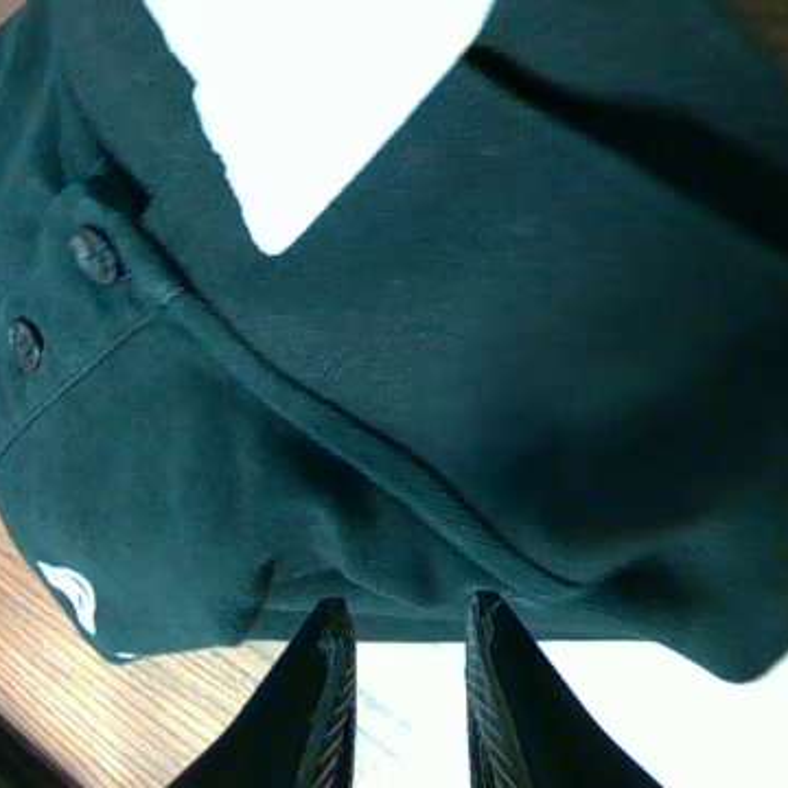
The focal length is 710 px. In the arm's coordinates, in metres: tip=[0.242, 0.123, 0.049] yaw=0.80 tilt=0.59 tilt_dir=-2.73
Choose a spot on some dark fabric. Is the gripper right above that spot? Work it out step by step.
Dark fabric: pixel (502, 397)
Spot straight below the gripper: (520, 545)
Error right in the picture: about -0.005 m
Error up in the picture: about 0.028 m
Picture right, in the arm's axes = (cos(yaw), sin(yaw)) = (cos(0.80), sin(0.80)) = (0.697, 0.717)
Picture up, in the arm's axes = (-sin(yaw), cos(yaw)) = (-0.717, 0.697)
Move = error right * picture right + error up * picture up = -0.005 * (0.697, 0.717) + 0.028 * (-0.717, 0.697) = (-0.024, 0.016) m
Goal = tip + move = (0.242, 0.123) + (-0.024, 0.016) = (0.218, 0.139) m
Distance to move = sqrt((-0.024)^2 + 0.016^2) = 0.029 m
Lined up (within 0.02 m)? 0.029 >= 0.02, so no
